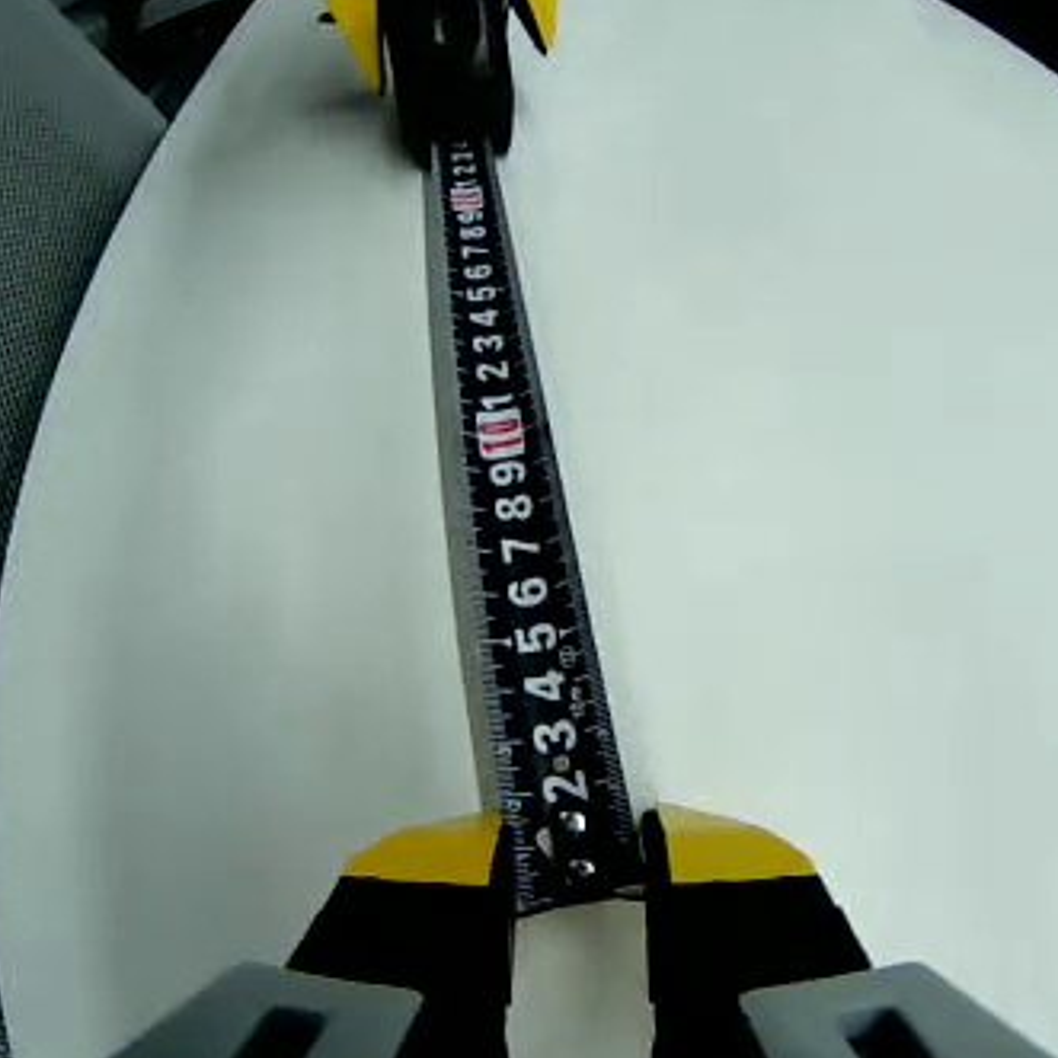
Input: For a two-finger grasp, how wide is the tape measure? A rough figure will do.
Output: 26 mm
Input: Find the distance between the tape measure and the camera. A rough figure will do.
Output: 136 mm
